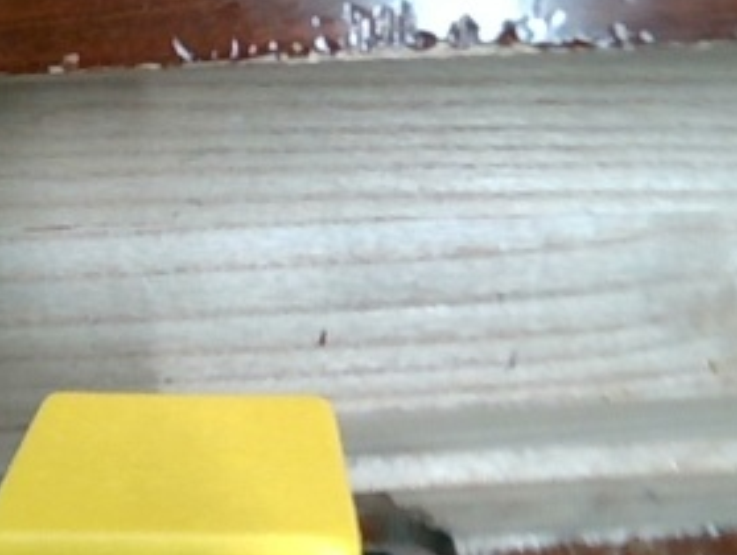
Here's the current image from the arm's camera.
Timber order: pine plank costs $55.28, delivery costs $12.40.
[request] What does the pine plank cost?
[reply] The pine plank costs $55.28.
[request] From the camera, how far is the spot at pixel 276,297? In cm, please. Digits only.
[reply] 28.5
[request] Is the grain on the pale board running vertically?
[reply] No, the grain on the pale board runs roughly horizontally across the view.
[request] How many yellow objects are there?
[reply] There is one yellow object.
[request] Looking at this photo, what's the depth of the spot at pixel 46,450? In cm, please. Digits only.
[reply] 15.3
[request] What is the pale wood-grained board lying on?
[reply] A reddish-brown surface
